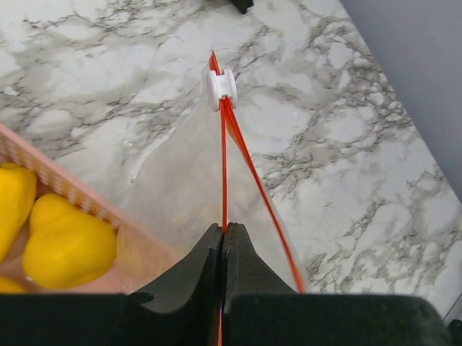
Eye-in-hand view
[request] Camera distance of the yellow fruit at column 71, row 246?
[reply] about 28.6 cm
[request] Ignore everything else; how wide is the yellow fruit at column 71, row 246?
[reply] about 7.1 cm
